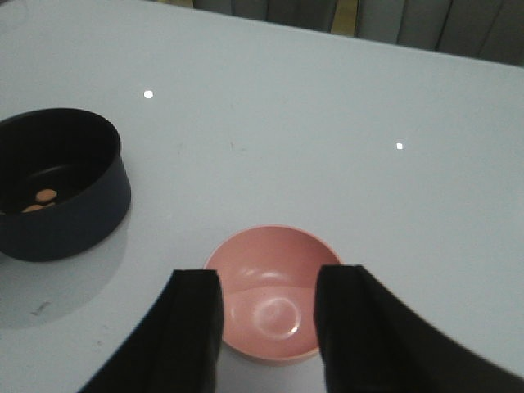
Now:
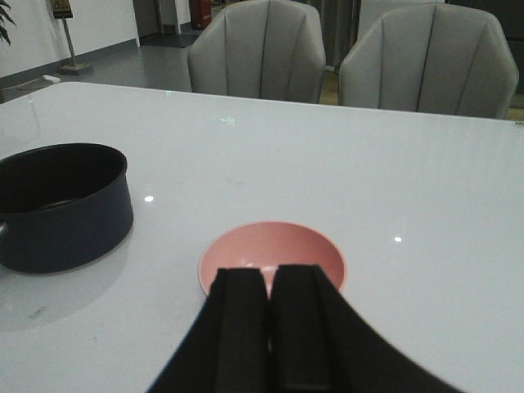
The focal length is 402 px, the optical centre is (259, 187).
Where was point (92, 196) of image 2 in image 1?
[86, 194]
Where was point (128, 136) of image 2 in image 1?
[121, 74]
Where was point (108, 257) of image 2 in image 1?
[107, 242]
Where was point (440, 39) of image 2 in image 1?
out of view
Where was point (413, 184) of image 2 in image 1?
[425, 158]
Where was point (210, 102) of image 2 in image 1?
[211, 26]
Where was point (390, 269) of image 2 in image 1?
[391, 270]
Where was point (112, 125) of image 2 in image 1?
[102, 57]
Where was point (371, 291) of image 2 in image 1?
hidden
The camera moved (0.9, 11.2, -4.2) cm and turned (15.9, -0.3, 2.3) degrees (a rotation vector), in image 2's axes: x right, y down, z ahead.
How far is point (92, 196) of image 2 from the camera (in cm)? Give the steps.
In image 1: (86, 194)
Lens distortion: small
Corrected for the turn = (86, 194) rotated by (-15.9, 0.3, -2.3) degrees = (83, 316)
Disparity in y = 316 − 196 = 120 px
Pixels from centre = 316 − 187 = 129 px
Depth = (focal length × move down − pixels from centre × move ahead) ÷ disparity = (402 × 11.2 − 129 × (-4.2)) ÷ 120 = (4502.4 − (-541.8)) ÷ 120 = 5044.2 ÷ 120 = 42.0 cm
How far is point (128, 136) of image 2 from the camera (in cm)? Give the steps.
In image 1: (121, 74)
Lens distortion: small
Corrected for the turn = (121, 74) rotated by (-15.9, 0.3, -2.3) degrees = (126, 194)
Disparity in y = 194 − 136 = 58 px
Pixels from centre = 194 − 187 = 7 px
Depth = (focal length × move down − pixels from centre × move ahead) ÷ disparity = (402 × 11.2 − 7 × (-4.2)) ÷ 58 = (4502.4 − (-29.4)) ÷ 58 = 4531.8 ÷ 58 = 78.1 cm
